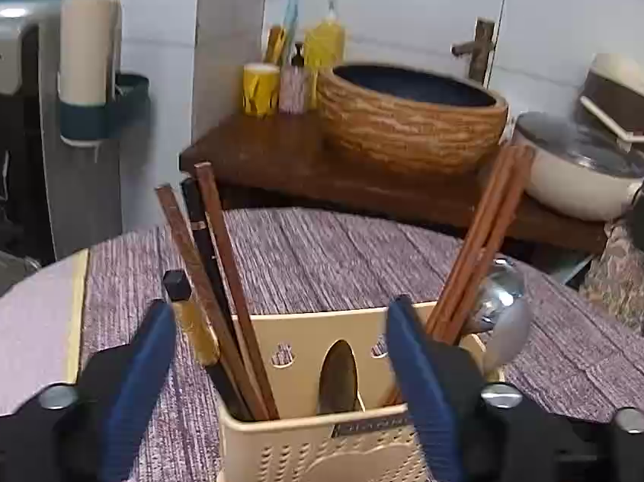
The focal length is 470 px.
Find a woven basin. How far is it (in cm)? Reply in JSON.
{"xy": [413, 120], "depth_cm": 72.9}
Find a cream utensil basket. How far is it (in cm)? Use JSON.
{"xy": [307, 470], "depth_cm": 20.2}
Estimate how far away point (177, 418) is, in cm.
33.1
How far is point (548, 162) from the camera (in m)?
0.694
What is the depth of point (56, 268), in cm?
47.3
